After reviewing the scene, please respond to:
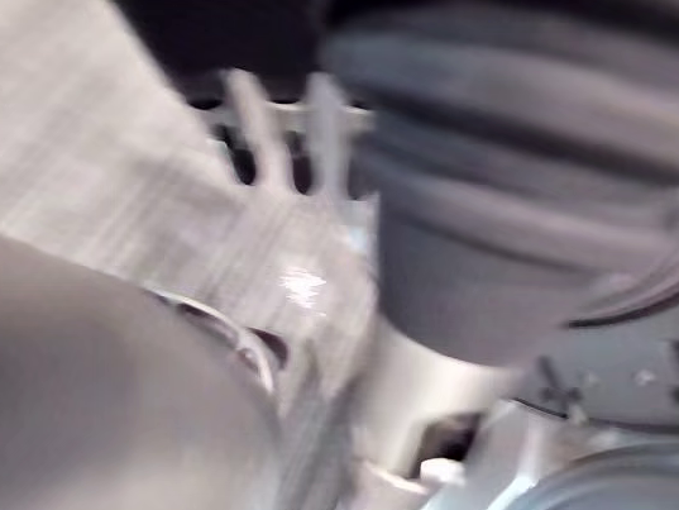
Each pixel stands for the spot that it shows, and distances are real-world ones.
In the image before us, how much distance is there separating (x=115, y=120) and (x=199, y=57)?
609mm

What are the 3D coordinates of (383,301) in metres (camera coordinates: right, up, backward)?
(0.011, -0.012, -0.093)

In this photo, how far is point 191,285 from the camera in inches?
21.41

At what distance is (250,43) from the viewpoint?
0.067m

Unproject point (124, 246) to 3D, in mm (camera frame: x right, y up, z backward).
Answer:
(-299, 12, -527)

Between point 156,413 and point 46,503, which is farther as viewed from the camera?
point 156,413

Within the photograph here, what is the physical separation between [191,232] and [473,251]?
55.5 centimetres

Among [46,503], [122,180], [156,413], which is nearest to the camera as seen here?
[46,503]

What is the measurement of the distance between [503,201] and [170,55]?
6.8 cm

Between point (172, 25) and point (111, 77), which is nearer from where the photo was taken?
point (172, 25)

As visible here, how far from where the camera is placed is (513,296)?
74 millimetres

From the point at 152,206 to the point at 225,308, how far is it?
18.2cm

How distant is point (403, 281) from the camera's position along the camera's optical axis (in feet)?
0.262

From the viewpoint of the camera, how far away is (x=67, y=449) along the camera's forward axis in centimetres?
9.0

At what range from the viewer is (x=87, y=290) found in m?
0.119

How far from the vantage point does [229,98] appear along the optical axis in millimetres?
95

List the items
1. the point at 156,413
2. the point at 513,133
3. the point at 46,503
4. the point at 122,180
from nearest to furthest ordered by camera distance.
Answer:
the point at 513,133 < the point at 46,503 < the point at 156,413 < the point at 122,180

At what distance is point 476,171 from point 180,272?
546 millimetres

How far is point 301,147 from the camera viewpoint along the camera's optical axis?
115 mm

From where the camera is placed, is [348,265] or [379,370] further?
[348,265]

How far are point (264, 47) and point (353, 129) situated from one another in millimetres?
22

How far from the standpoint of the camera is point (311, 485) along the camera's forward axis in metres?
0.533

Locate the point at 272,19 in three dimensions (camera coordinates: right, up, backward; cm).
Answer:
(-1.1, 3.8, -6.1)
